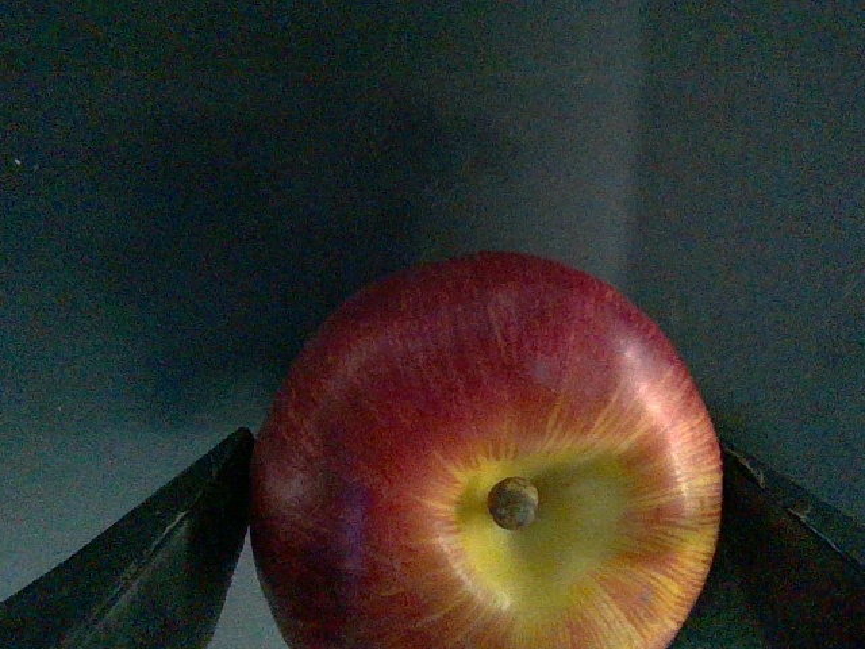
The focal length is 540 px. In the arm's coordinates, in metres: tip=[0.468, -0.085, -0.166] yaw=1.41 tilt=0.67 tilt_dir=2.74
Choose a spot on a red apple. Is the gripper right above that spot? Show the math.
Red apple: at (487, 467)
Going straight down, the gripper lands at: (475, 451)
Gap right in the image: about -0.005 m, after correcting for the viewing angle (in raw pixels, the point is right of the landing spot)
Gap up in the image: about 0.001 m
Image right, in the arm's axes = (cos(yaw), sin(yaw)) = (cos(1.41), sin(1.41)) = (0.160, 0.987)
Image up, in the arm's axes = (-sin(yaw), cos(yaw)) = (-0.987, 0.160)
Move = gap right * image right + gap up * image up = -0.005 * (0.160, 0.987) + 0.001 * (-0.987, 0.160) = (-0.002, -0.005) m
Target = tip + move = (0.468, -0.085) + (-0.002, -0.005) = (0.466, -0.090) m
Distance to move = sqrt((-0.002)^2 + (-0.005)^2) = 0.005 m
Lined up (within 0.02 m)? 0.005 < 0.02, so yes
